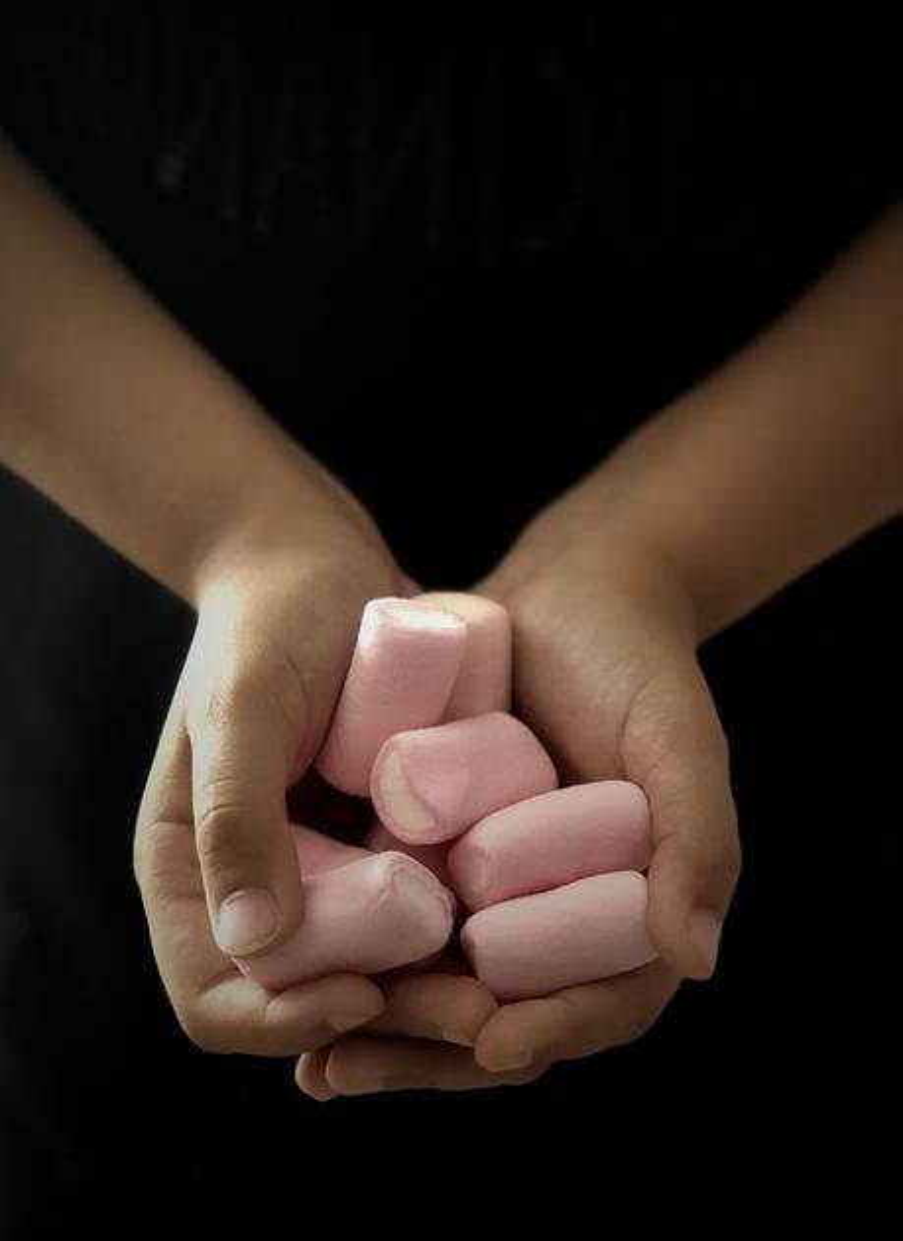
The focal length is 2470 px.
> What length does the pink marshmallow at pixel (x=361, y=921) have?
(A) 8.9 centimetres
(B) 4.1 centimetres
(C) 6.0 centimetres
B
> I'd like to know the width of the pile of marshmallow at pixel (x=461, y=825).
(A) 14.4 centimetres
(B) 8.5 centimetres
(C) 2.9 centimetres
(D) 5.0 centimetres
B
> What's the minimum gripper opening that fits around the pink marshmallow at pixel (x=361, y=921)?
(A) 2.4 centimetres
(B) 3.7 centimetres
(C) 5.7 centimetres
A
